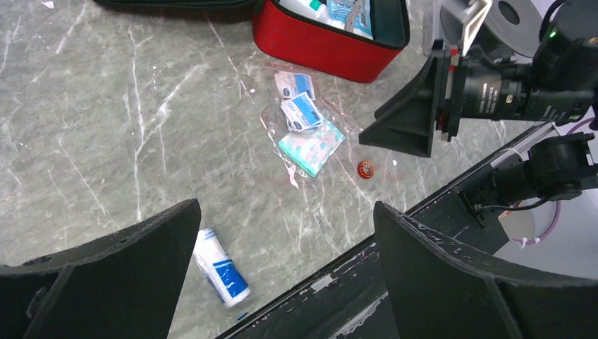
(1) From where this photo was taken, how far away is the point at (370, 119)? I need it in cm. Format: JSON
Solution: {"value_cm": 49.2}
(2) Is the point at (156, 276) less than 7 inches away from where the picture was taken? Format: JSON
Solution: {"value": true}
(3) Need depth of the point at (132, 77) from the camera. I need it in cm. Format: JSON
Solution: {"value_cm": 37.1}
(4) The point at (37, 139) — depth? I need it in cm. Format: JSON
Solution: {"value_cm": 31.3}
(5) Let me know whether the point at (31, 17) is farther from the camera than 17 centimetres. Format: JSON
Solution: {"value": true}
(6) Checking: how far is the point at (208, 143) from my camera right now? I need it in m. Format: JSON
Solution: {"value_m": 0.380}
